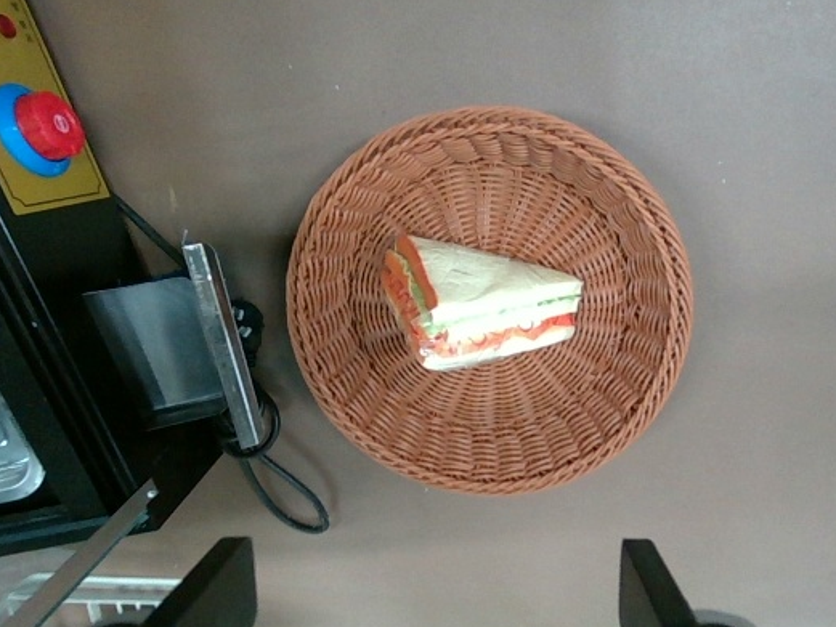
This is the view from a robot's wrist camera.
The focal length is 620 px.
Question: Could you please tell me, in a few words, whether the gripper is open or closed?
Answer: The gripper is open.

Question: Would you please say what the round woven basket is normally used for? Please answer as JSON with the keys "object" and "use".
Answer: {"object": "round woven basket", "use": "holding or serving food and other small items"}

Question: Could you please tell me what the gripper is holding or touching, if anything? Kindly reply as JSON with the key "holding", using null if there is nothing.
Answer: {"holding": null}

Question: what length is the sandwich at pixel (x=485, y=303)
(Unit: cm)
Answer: 14.3

